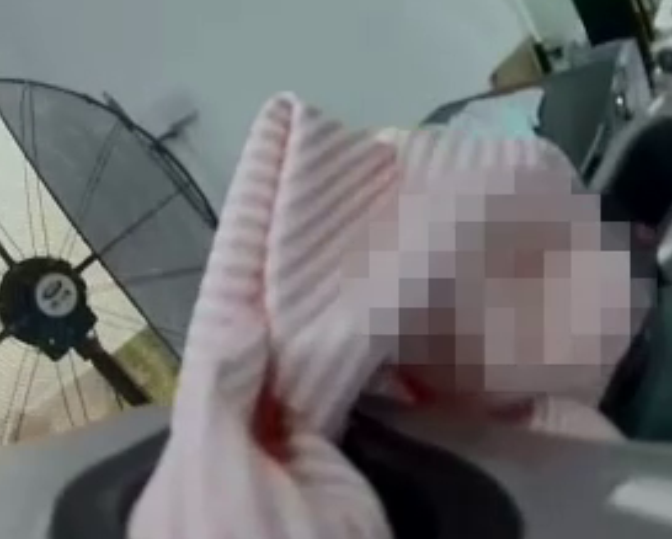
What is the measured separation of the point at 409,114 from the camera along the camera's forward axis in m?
1.303

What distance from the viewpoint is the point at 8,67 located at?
0.559 meters

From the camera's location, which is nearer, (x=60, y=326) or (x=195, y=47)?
(x=60, y=326)

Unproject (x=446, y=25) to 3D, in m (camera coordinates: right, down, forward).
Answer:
(0.522, -1.025, 1.406)

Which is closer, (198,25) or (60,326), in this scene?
(60,326)

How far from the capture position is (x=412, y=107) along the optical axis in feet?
4.290

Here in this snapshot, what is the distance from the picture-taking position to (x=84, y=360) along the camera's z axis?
583 mm

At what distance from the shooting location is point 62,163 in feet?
2.205

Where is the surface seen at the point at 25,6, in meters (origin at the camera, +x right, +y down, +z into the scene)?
(-0.719, -0.613, 0.544)

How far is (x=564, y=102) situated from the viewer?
24.34 inches

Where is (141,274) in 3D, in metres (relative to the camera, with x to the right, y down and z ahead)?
(-0.464, 0.023, 0.821)

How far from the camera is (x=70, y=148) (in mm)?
675

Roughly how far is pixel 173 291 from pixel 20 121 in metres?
0.554

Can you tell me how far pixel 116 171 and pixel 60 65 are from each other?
30.2 centimetres

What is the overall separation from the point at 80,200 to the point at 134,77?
34.0 centimetres

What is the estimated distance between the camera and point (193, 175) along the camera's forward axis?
2.884ft

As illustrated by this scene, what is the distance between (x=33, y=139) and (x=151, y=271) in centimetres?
42.6

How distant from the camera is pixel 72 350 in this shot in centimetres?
54.4

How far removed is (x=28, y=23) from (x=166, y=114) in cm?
42.3

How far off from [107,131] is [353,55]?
2.740 feet
